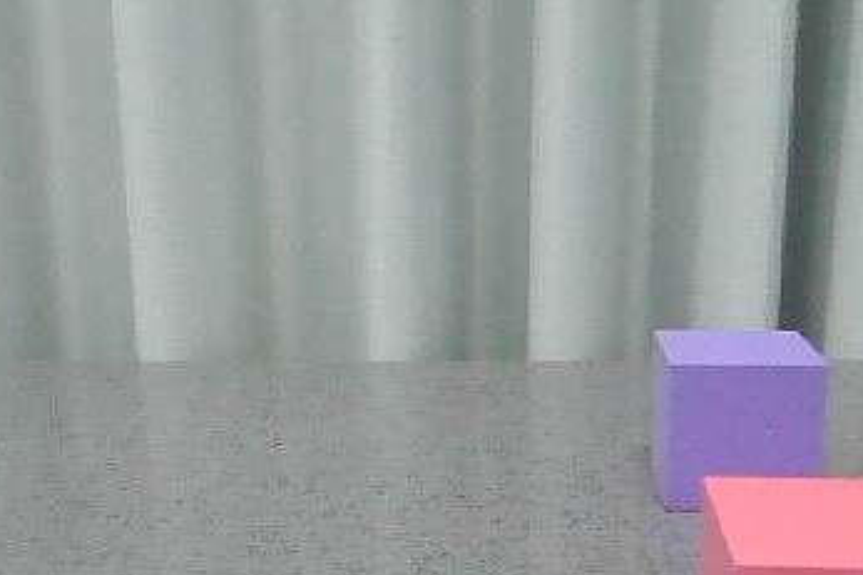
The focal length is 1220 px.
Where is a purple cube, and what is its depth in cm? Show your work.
Location: (737, 394)
Edge pixels: (655, 420), (824, 420)
Apparent size = 824 - 655 = 169 px
True size: about 6.4 cm
Depth = focal length * true size / apparent size = 1220 * 6.4 / 169 = 46.2 cm
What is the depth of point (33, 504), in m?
0.495
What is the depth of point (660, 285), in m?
0.737
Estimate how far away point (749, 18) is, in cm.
67.0
